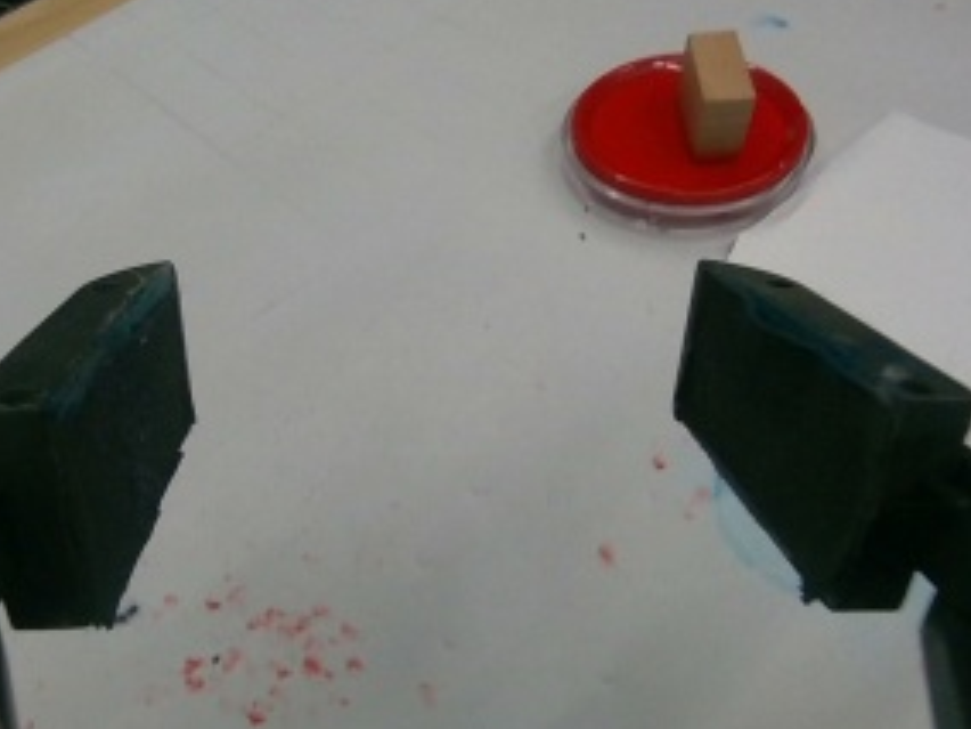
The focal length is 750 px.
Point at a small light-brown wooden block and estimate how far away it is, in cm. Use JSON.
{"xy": [716, 94], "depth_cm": 21.9}
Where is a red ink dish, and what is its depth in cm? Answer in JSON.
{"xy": [664, 189], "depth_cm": 23.0}
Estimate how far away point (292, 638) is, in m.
0.181
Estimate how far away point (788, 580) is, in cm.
17.2
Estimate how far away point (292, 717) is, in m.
0.170
